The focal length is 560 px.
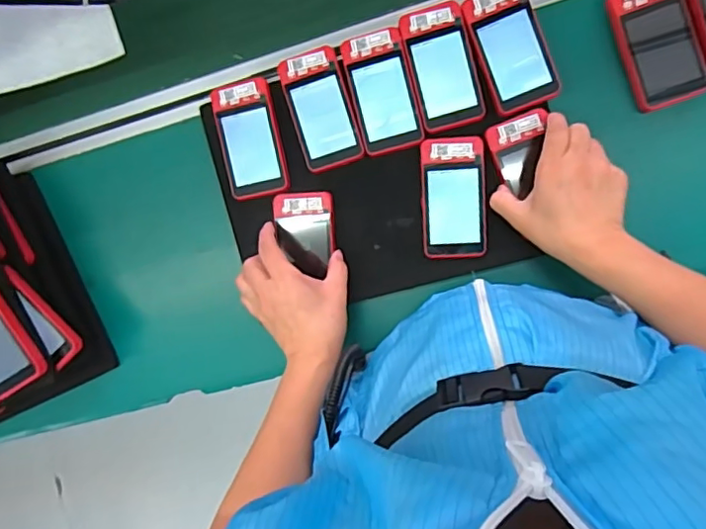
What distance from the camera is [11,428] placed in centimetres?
65.7

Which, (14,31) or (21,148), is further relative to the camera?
(21,148)

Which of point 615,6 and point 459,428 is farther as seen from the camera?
point 615,6

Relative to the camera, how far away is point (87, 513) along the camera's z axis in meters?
1.542

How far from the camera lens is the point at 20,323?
0.559m

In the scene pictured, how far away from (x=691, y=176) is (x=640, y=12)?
0.171 metres

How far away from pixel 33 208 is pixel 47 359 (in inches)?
7.14

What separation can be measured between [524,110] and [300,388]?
13.48 inches

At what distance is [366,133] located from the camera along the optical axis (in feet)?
1.886

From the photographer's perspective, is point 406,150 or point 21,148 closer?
point 406,150

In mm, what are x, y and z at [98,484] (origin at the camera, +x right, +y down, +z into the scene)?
(-701, 605, 1548)

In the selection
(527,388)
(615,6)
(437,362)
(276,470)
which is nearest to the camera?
(527,388)

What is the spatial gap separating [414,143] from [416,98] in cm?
4.5

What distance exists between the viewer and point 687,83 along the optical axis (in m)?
0.545

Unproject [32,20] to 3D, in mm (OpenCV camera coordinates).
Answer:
(-288, -219, 490)

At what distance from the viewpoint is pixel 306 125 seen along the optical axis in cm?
58.2

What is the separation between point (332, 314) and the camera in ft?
1.743

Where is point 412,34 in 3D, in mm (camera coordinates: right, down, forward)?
(59, -229, 556)

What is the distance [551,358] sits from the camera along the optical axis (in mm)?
373

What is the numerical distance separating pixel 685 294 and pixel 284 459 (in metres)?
0.338

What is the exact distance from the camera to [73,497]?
1.521 m

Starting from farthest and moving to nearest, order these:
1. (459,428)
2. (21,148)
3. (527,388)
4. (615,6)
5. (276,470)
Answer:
(21,148)
(615,6)
(276,470)
(527,388)
(459,428)

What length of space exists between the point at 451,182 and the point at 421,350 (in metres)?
0.215
